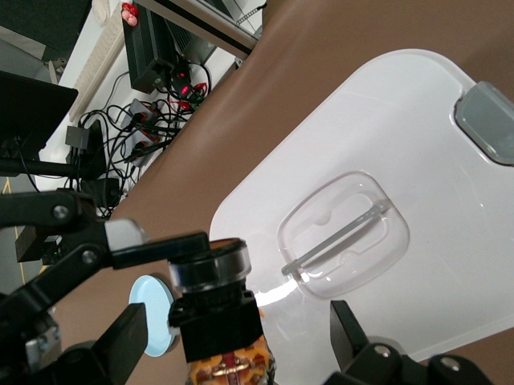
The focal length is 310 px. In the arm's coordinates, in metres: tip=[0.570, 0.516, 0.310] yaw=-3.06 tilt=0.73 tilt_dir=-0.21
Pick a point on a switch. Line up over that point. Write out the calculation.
Switch: pixel (216, 321)
Where the gripper would land: (238, 306)
Offset right in the picture ≈ 0.007 m (measured in the arm's xy plane; from this camera angle, the point appears left of the landing spot)
Offset up in the picture ≈ -0.002 m
Picture right, in the arm's axes = (cos(yaw), sin(yaw)) = (cos(-3.06), sin(-3.06)) = (-0.997, -0.082)
Picture up, in the arm's axes = (-sin(yaw), cos(yaw)) = (0.082, -0.997)
Move = offset right × picture right + offset up × picture up = 0.007 × (-0.997, -0.082) + (-0.002) × (0.082, -0.997) = (-0.007, 0.001) m
Target = tip + move = (0.570, 0.516) + (-0.007, 0.001) = (0.563, 0.517) m
Length of the move = √((-0.007)² + 0.001²) = 0.007 m
Lined up already (within 0.02 m)? 0.007 < 0.02, so yes
